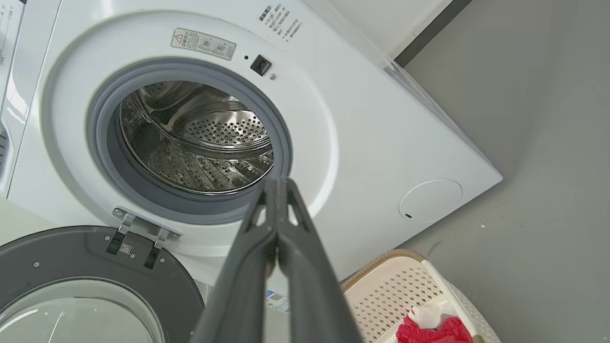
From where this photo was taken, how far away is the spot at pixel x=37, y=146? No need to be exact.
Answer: It's about 0.44m away.
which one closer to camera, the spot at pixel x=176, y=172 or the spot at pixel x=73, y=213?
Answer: The spot at pixel x=73, y=213 is the nearer one.
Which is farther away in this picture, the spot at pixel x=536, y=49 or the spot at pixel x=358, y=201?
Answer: I think the spot at pixel x=536, y=49.
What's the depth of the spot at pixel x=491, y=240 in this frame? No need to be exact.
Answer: Approximately 0.56m.
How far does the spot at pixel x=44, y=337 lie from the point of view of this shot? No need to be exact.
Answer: The camera is 0.44m from the spot at pixel x=44, y=337.
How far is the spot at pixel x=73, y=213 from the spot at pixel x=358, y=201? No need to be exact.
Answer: Best guess: 0.55m.
